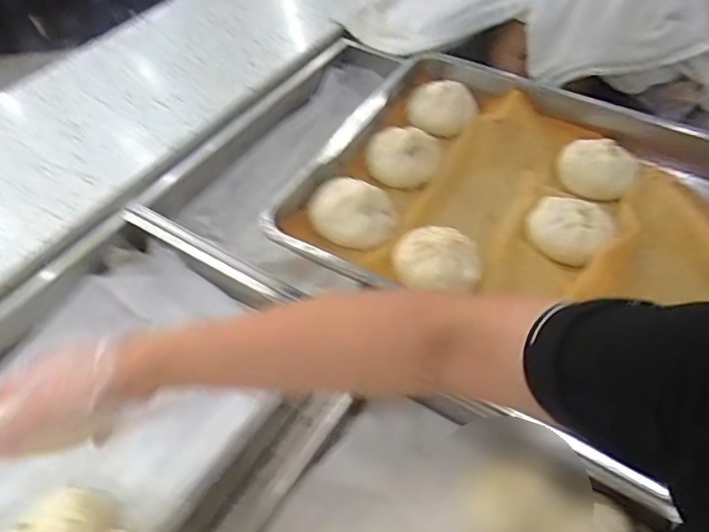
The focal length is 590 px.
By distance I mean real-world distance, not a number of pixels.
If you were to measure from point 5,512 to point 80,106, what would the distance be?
1.865 feet

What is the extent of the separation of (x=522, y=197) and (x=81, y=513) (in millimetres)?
549

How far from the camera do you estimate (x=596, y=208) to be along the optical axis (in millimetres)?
641

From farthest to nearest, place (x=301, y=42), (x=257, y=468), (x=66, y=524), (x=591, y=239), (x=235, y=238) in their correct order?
1. (x=301, y=42)
2. (x=235, y=238)
3. (x=591, y=239)
4. (x=257, y=468)
5. (x=66, y=524)

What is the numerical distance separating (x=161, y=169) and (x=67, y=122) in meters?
0.173

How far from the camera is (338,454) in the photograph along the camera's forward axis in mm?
556

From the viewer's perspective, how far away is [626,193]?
0.663 m

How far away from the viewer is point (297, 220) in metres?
0.634

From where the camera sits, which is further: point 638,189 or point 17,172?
point 17,172

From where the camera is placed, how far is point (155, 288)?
2.239ft

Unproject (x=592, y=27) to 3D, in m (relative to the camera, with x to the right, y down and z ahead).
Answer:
(0.332, -0.333, 0.811)

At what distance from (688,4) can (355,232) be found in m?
0.631

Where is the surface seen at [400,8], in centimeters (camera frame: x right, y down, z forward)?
(8.3, -46.0, 104.9)

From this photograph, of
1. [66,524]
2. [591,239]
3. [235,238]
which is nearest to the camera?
[66,524]

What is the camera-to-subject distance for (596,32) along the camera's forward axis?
0.806 m

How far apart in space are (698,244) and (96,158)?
748 millimetres

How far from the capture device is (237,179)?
30.65 inches

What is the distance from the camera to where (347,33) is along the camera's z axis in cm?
102.6

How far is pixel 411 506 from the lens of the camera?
20.66 inches

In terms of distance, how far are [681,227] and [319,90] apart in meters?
0.539

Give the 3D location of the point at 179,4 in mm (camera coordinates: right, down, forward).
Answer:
(-310, -462, 1049)

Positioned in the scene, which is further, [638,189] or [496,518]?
[638,189]

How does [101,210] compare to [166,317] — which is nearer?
[166,317]
